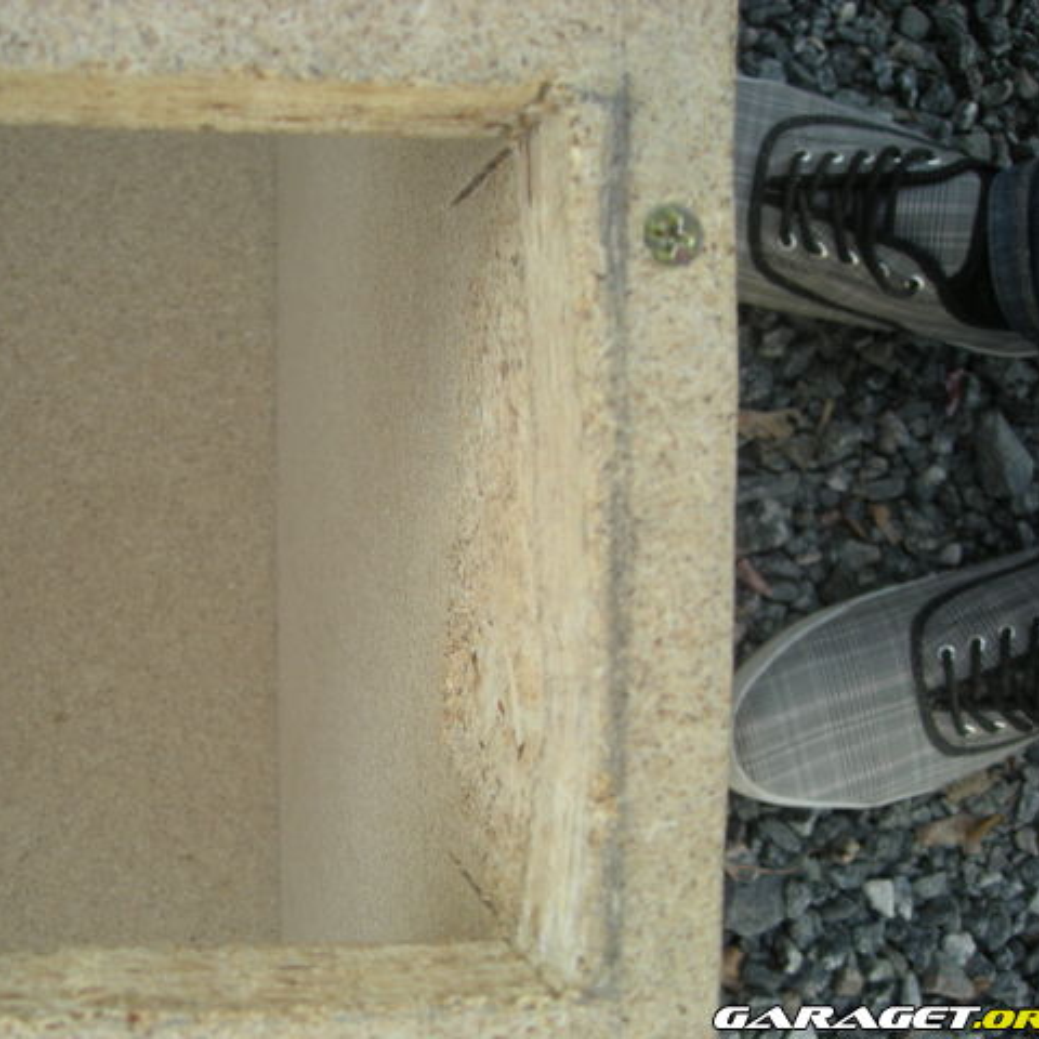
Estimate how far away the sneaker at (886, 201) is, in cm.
70.3
